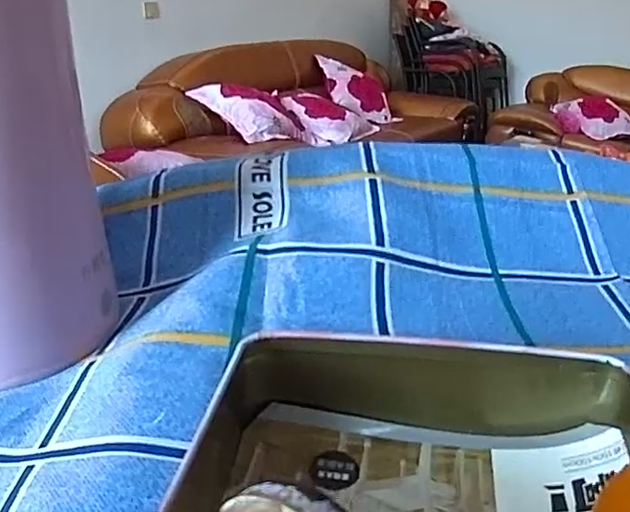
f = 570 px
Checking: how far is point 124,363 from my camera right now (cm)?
26 cm.
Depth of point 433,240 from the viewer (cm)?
36 cm.
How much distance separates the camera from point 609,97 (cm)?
332 cm.
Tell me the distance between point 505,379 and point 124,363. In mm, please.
179 mm.
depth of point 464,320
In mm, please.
308 mm.
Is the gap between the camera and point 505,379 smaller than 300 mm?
Yes.
